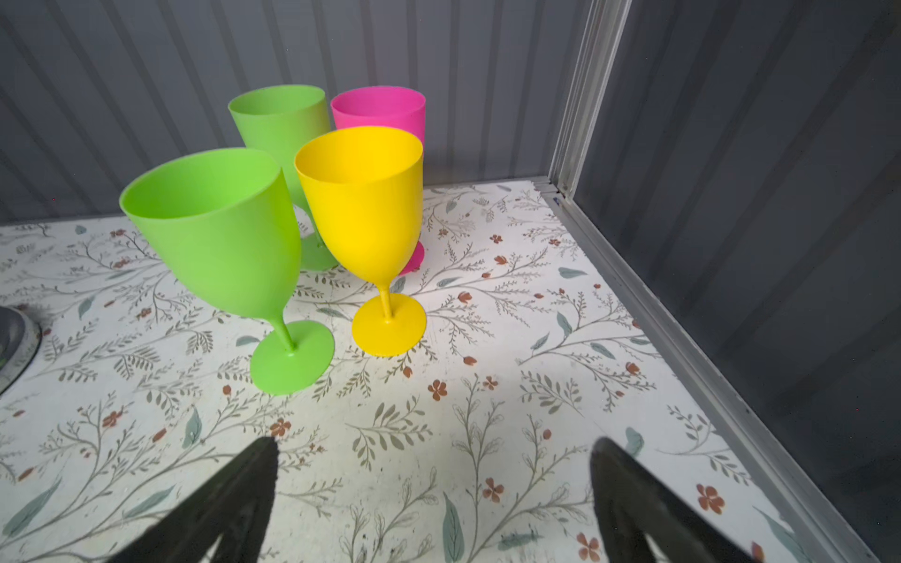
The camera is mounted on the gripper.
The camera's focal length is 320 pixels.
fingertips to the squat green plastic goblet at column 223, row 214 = Left 10.6cm; up 4.0cm; forward 9.7cm.
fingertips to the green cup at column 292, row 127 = Left 11.8cm; up 7.1cm; forward 23.5cm.
